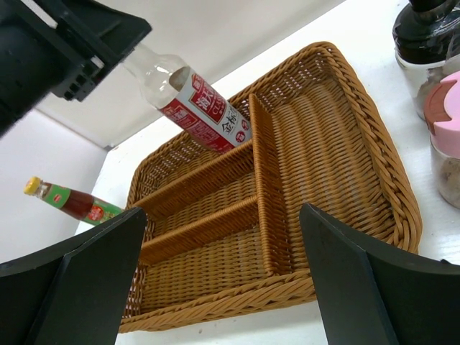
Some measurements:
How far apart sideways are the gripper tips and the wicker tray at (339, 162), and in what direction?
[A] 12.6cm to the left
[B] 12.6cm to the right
[B] 12.6cm to the right
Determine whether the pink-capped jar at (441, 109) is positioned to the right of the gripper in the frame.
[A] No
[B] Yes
[B] Yes
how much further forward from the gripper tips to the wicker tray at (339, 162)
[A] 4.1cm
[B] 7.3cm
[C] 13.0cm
[C] 13.0cm
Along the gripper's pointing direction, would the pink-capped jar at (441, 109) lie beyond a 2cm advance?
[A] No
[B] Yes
[B] Yes
